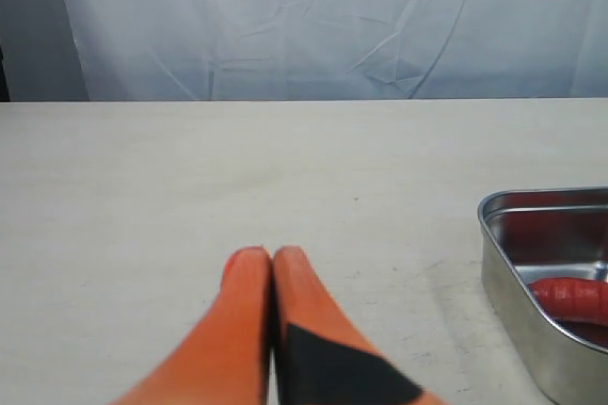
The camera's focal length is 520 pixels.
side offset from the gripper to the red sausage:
right: 19.8 cm
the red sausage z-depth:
34.6 cm
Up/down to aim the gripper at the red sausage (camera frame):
down
